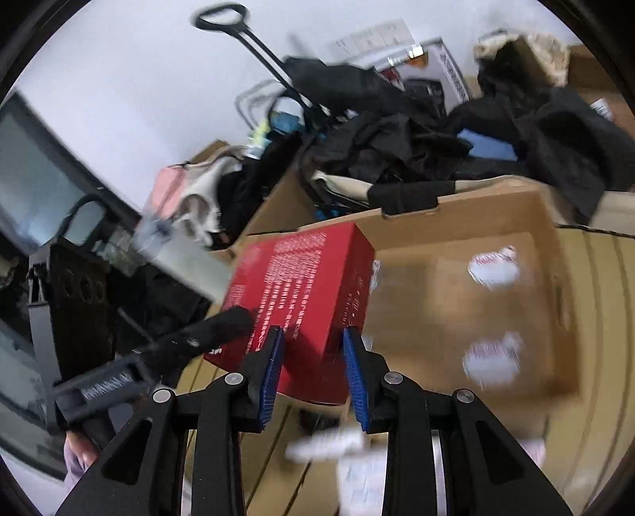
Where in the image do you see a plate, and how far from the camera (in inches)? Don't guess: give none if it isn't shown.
none
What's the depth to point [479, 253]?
Its depth is about 9.3 inches.
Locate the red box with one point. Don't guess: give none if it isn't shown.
[302, 286]
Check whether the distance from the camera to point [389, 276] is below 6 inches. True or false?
false
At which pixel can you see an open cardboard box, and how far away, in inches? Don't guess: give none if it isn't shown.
[457, 302], 9.0 inches
